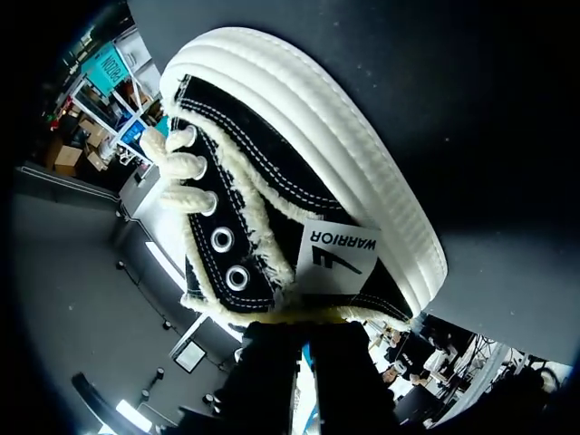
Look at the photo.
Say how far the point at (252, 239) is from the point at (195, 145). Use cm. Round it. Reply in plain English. The actual distance between the point at (252, 239) and the point at (195, 145) is close to 5 centimeters.
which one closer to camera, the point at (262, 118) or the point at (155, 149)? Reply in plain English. Between the point at (262, 118) and the point at (155, 149), the one that comes first in depth is the point at (262, 118).
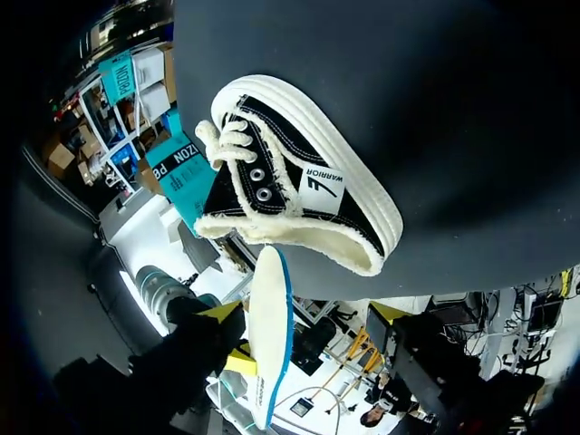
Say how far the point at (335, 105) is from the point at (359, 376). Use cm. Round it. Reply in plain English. The actual distance between the point at (335, 105) and the point at (359, 376) is close to 310 centimeters.
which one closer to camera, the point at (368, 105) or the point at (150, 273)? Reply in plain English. Between the point at (368, 105) and the point at (150, 273), the one that comes first in depth is the point at (368, 105).
